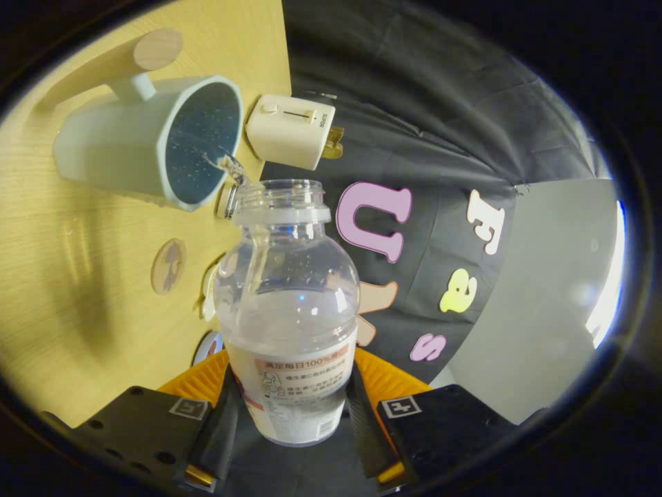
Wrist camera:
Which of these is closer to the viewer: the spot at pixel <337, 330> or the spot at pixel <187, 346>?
Pretty sure it's the spot at pixel <337, 330>.
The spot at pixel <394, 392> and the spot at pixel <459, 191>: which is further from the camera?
The spot at pixel <459, 191> is the more distant one.
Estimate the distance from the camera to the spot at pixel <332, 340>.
8.4 cm, roughly.
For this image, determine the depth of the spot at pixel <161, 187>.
It's about 6.7 cm away.
